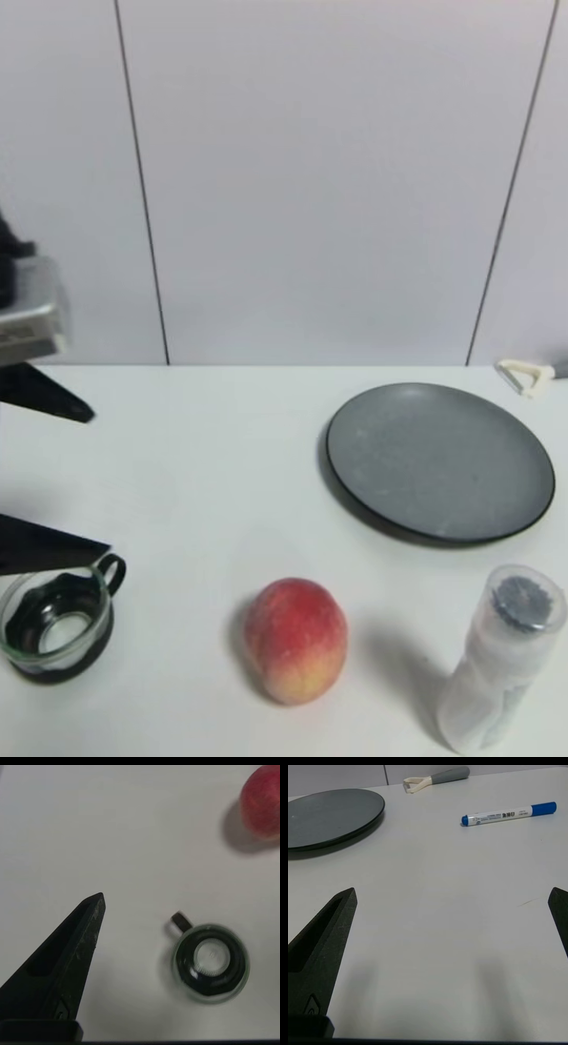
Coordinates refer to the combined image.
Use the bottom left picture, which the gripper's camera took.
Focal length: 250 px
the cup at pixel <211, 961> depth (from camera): 242 millimetres.
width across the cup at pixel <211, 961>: 73 millimetres.
